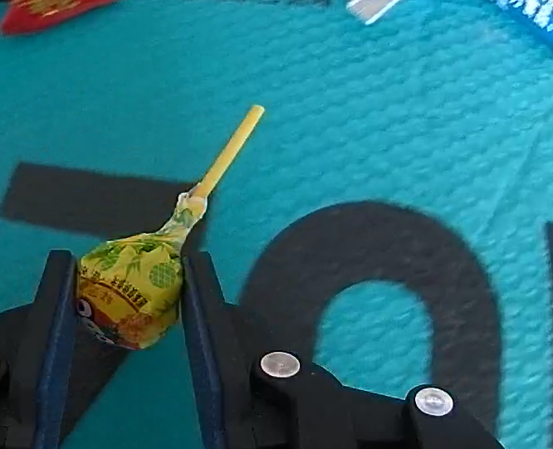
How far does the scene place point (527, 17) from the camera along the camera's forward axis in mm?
188

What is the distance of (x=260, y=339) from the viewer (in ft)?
0.299

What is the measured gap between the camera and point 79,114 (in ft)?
0.563

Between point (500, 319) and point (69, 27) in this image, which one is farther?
point (69, 27)

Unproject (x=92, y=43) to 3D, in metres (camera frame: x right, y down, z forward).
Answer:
(-0.073, -0.073, 0.188)

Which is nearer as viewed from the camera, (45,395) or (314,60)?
(45,395)

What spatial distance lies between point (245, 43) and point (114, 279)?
11.9 centimetres

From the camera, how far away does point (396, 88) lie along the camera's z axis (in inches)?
7.16

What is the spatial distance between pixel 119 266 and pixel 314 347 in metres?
0.061

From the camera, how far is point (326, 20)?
196 millimetres

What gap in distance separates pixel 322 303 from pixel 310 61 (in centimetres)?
9.2

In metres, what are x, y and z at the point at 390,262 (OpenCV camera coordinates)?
(0.035, 0.012, 0.153)

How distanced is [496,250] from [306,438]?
111 millimetres

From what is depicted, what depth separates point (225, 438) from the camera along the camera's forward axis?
0.072 metres

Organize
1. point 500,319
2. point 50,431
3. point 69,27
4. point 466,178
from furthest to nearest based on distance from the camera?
1. point 69,27
2. point 466,178
3. point 500,319
4. point 50,431

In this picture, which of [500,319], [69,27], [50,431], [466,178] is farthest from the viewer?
[69,27]

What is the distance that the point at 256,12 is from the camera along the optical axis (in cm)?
19.7

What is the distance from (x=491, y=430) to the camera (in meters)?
0.131

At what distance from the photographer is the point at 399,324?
145 mm

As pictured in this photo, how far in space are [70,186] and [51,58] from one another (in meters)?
0.064

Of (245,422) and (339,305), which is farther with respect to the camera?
(339,305)

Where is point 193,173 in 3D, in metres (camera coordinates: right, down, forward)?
(-0.027, -0.016, 0.163)

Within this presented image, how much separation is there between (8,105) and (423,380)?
174 millimetres
